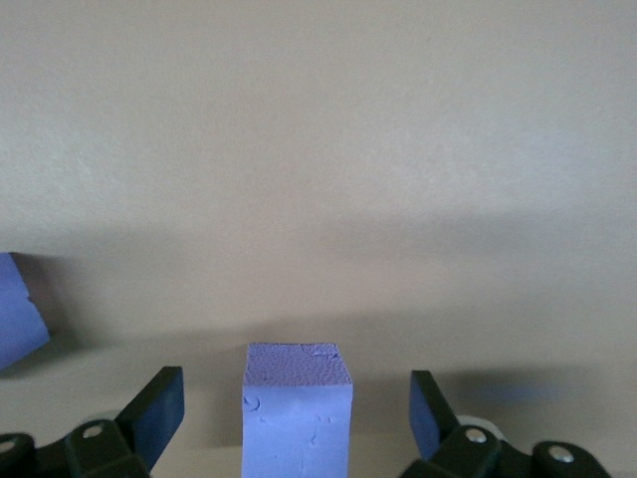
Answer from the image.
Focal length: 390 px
Say the move that gets the fingers lined up with the purple block. Report lengths in centimeters. Format: JSON Use signs: + is left and down.
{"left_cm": 0.3, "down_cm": 2.8}

Along the approach axis only, how far from the fingertips to the purple block (centimeters)? Format: JSON
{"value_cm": 3.6}

